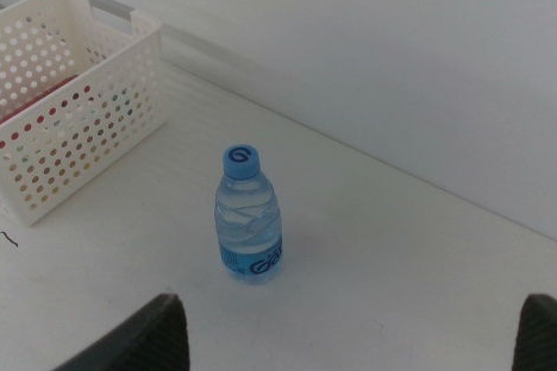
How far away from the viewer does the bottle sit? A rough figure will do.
488 mm

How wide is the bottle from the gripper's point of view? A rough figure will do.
59 mm

